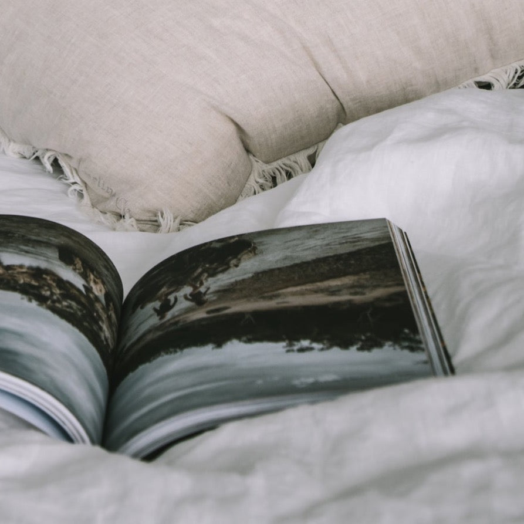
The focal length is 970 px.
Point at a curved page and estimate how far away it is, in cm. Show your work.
Location: (260, 330)
Edges: (117, 379), (403, 280)
Size in the image = sqrt((403 - 117)^2 + (379 - 280)^2) = 303 px
True size: about 19.5 cm
Distance = focal length * true size / size in the image = 970 * 19.5 / 303 = 62.4 cm
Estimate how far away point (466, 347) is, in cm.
60.8
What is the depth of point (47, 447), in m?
0.55
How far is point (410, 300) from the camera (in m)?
0.63
